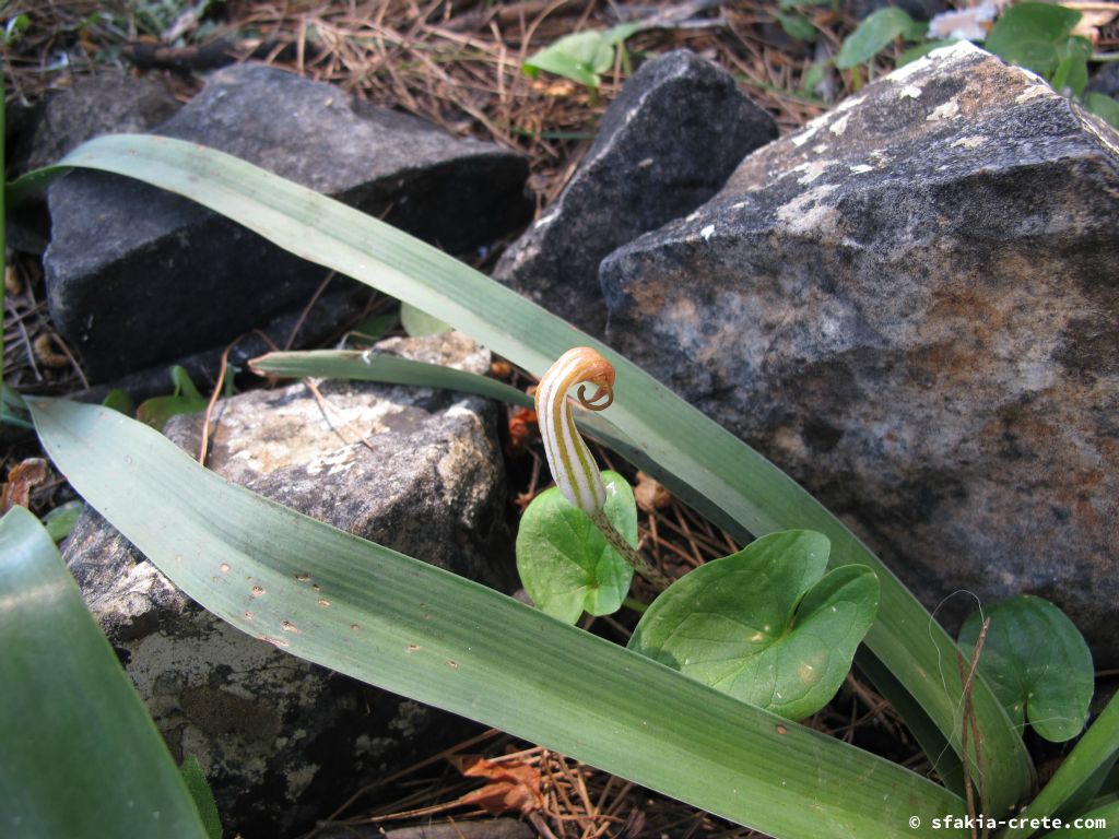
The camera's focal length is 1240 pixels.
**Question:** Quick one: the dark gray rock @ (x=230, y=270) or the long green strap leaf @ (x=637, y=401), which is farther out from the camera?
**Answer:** The dark gray rock

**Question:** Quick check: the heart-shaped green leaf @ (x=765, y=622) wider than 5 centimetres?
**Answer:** No

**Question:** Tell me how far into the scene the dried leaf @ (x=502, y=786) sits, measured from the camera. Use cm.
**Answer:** 31.2 centimetres

